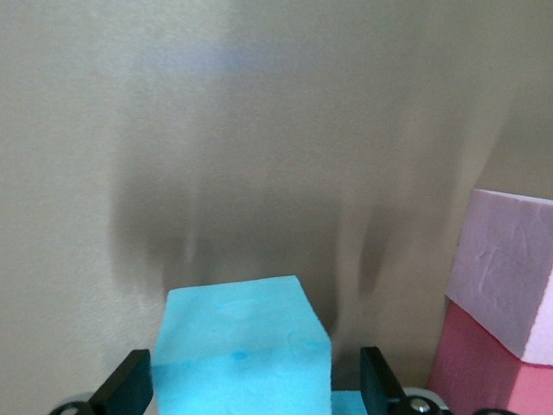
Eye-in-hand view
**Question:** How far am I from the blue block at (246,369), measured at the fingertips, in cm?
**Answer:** 4.8 cm

